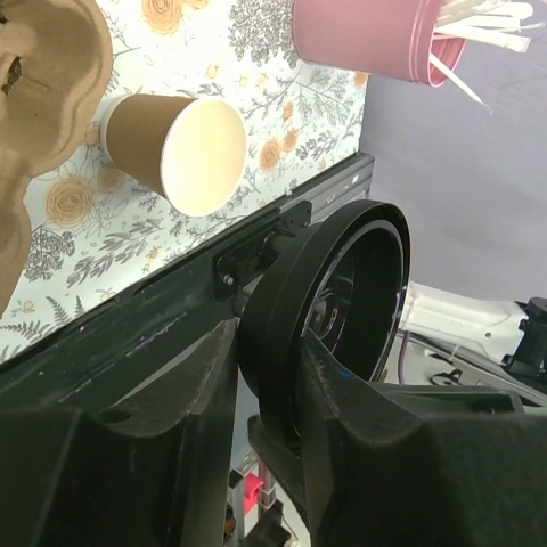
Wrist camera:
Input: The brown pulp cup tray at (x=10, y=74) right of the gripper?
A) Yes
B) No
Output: B)
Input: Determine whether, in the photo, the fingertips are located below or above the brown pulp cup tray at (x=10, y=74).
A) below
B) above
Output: A)
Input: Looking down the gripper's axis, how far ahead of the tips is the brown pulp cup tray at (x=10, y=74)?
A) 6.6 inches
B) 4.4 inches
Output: A)
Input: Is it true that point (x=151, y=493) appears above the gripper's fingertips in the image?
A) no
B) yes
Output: A)
